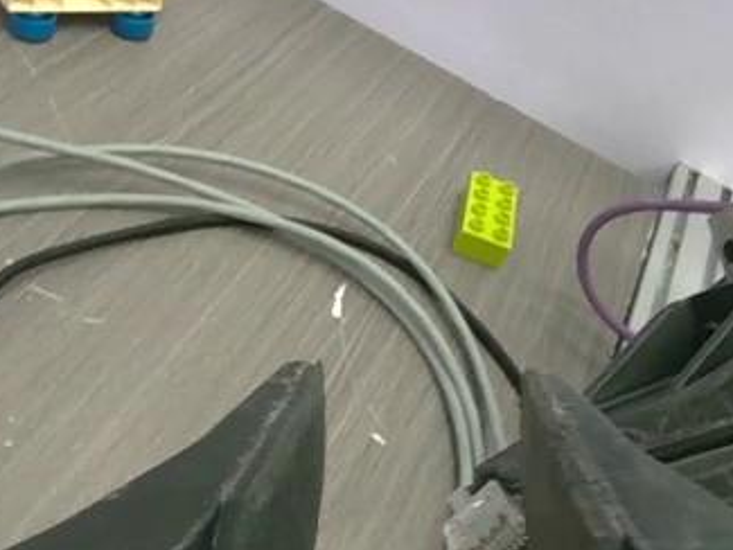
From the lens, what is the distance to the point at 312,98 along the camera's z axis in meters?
0.656

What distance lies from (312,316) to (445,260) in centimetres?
10.7

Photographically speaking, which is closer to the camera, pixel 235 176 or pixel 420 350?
pixel 420 350

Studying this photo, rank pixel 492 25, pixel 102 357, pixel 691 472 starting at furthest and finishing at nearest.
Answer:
1. pixel 492 25
2. pixel 102 357
3. pixel 691 472

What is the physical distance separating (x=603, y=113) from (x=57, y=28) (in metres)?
0.394

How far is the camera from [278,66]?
2.193 feet

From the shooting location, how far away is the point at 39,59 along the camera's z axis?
58.7cm

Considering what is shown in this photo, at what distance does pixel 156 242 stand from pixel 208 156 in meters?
0.074

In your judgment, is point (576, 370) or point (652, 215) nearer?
point (576, 370)

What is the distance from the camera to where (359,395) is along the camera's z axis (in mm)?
484

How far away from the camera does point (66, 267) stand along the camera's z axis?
481 mm

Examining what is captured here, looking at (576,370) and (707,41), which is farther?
(707,41)

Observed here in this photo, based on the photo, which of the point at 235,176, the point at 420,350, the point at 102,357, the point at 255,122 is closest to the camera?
the point at 102,357

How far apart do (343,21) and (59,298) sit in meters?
0.365

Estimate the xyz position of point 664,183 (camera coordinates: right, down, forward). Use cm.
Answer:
(23.0, -7.1, 73.8)

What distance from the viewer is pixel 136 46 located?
2.066 feet

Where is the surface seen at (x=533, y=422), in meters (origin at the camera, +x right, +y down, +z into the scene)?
(0.022, 0.019, 0.126)

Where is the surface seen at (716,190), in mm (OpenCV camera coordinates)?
(270, -65, 732)

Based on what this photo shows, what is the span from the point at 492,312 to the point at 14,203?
262 mm

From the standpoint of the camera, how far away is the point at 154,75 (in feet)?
2.018

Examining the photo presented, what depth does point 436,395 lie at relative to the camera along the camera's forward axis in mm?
501

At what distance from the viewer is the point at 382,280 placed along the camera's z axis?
53.4 cm

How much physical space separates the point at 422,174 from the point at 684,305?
16.88 inches
